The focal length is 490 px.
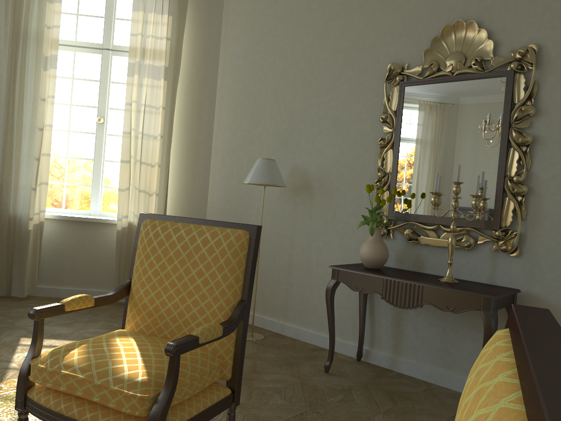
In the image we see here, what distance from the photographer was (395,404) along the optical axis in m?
3.02

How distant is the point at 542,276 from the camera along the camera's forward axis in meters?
3.04

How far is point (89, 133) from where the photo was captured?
212 inches

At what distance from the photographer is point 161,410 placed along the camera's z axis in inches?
62.7

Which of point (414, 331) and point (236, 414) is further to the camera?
point (414, 331)

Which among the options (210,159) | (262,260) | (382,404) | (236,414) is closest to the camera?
(236,414)

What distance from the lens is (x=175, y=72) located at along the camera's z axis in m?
4.98

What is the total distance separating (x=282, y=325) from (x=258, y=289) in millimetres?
442

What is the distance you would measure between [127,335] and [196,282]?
362 mm

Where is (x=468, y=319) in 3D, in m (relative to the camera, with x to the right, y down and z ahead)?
(1.29, 0.75, 3.33)

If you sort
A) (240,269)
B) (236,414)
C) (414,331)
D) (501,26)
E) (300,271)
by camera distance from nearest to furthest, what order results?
(240,269) → (236,414) → (501,26) → (414,331) → (300,271)

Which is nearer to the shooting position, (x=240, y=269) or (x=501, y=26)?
(x=240, y=269)

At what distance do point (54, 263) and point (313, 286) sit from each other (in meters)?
2.79

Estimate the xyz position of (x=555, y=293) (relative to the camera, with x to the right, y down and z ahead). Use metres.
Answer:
(1.69, 0.51, 2.99)

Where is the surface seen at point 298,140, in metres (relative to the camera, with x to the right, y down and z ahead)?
(0.17, -0.63, 4.38)

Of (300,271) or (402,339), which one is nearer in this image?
(402,339)

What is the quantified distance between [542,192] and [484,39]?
43.7 inches

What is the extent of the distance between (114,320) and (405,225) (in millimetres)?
2700

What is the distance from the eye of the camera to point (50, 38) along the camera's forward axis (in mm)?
4815

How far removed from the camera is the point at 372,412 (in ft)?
9.44

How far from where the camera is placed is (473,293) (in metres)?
2.79

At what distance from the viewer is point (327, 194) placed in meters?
4.15

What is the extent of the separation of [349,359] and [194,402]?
7.27ft
